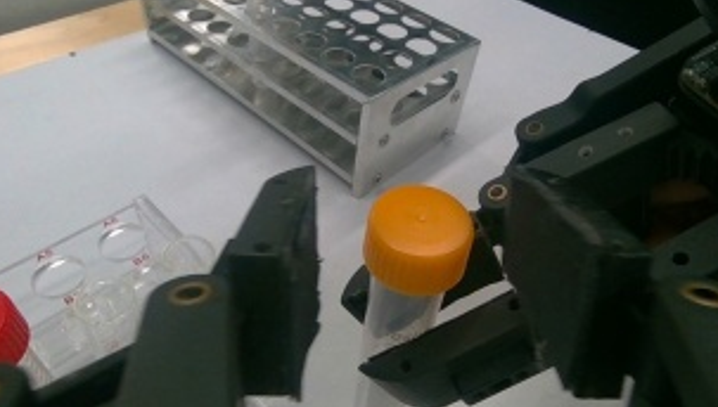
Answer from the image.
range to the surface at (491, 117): 15.2 inches
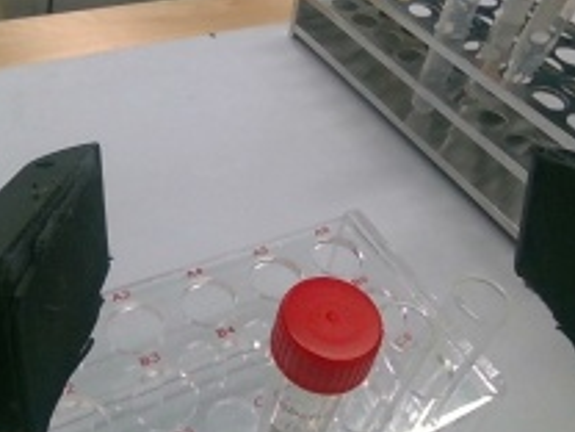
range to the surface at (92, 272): 3.4 inches
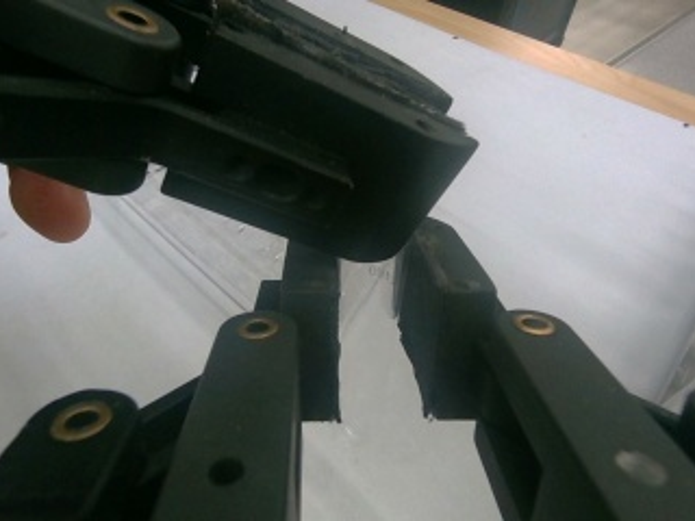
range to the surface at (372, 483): 6.7 inches
